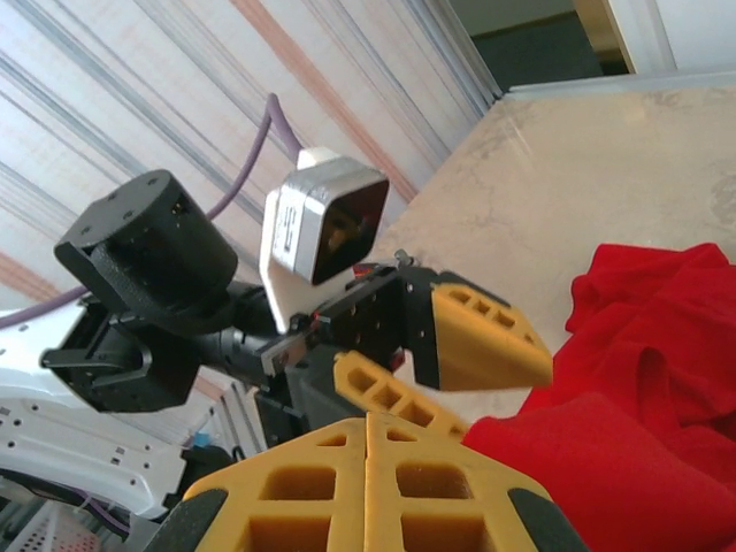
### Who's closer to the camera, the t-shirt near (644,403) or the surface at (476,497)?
surface at (476,497)

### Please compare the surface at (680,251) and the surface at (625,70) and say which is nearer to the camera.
surface at (680,251)

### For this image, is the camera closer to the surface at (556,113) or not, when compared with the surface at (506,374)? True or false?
False

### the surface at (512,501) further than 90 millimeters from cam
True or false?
False

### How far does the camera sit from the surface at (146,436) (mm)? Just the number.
474

